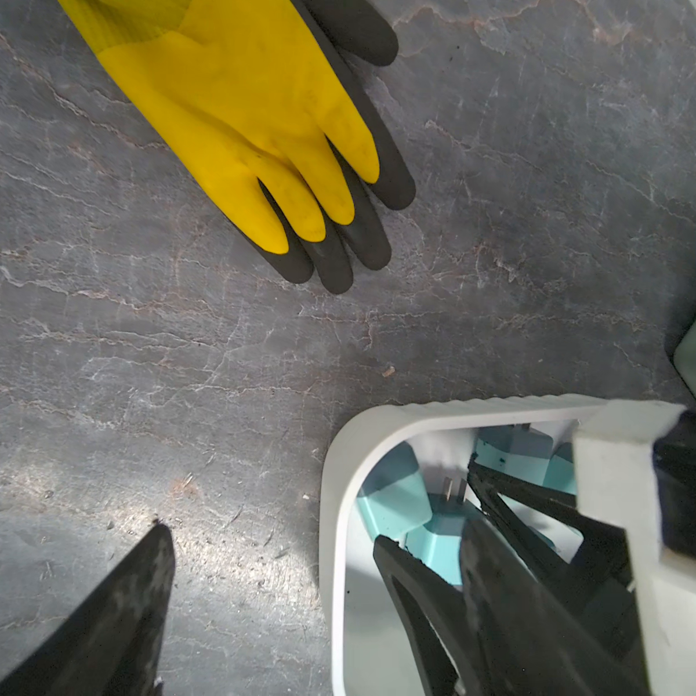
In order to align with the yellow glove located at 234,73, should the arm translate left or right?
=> left
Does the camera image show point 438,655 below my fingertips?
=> yes
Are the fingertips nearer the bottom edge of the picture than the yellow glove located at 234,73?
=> yes
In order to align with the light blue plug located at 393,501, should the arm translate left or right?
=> right
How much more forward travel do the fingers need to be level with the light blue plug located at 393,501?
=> about 105 millimeters
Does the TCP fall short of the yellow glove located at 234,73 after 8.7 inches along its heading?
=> no
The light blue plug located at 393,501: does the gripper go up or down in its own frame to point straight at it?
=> down
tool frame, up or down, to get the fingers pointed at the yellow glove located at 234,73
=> up
